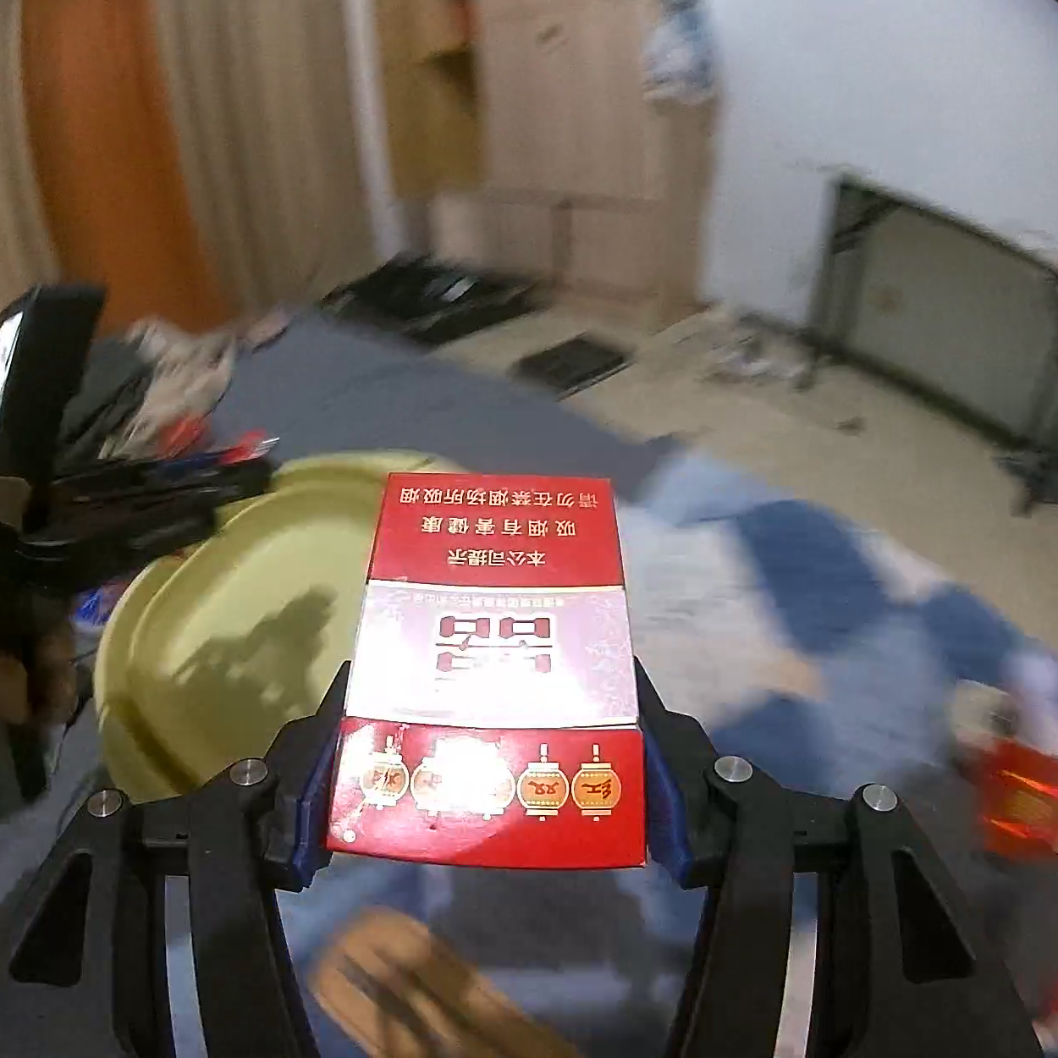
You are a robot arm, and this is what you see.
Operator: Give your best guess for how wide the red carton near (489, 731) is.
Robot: 5.3 centimeters
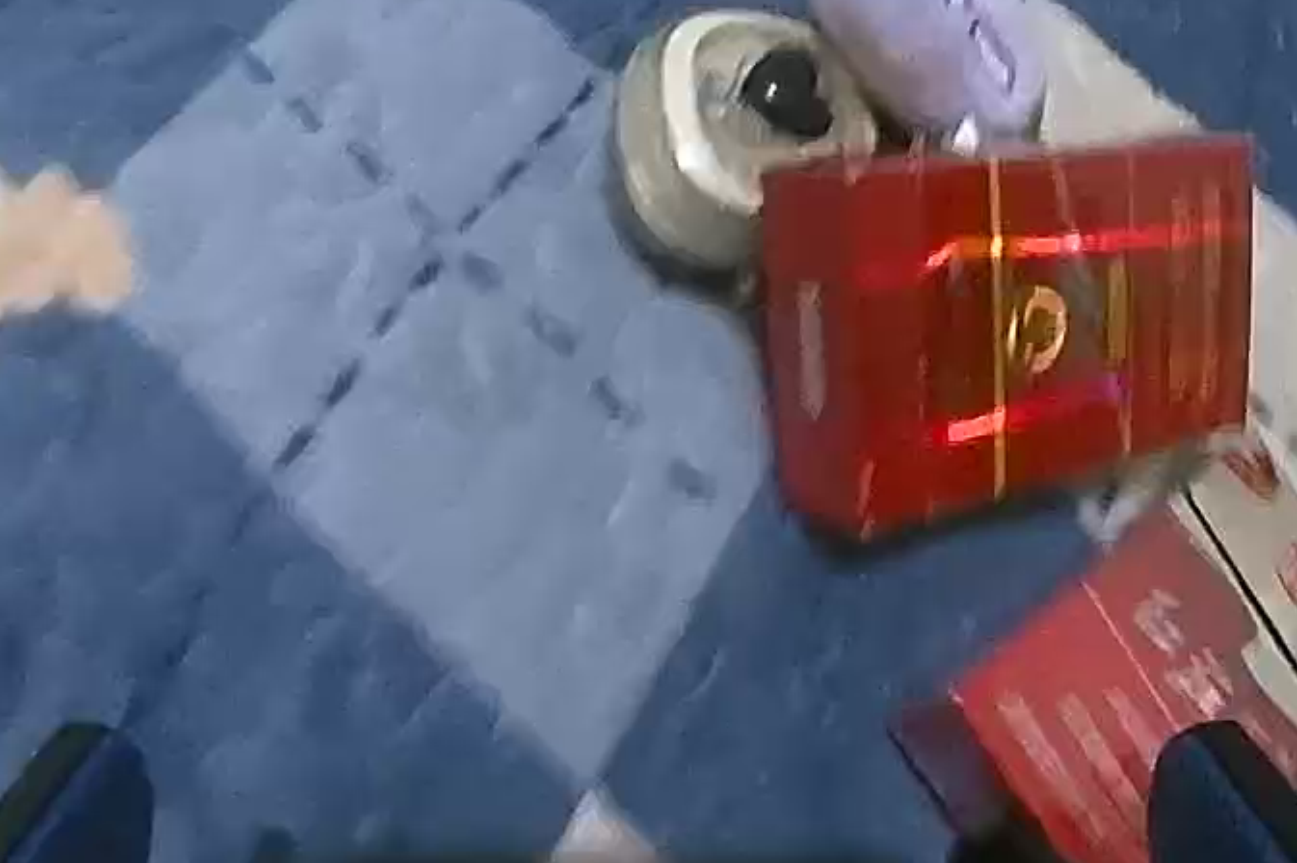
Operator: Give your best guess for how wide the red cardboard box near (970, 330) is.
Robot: 4.9 centimeters
